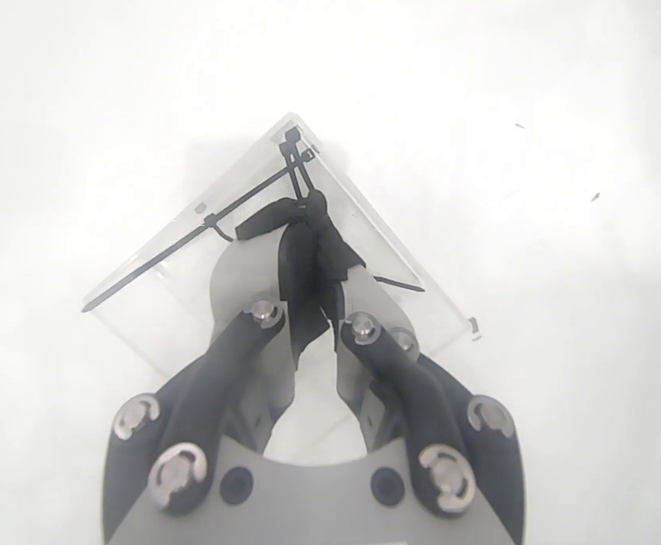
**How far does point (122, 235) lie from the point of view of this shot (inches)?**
5.9 inches.

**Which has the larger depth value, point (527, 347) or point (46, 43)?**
Point (527, 347).

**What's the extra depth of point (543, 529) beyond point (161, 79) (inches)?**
3.0 inches.

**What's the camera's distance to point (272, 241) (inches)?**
4.6 inches.

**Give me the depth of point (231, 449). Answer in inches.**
2.7 inches.

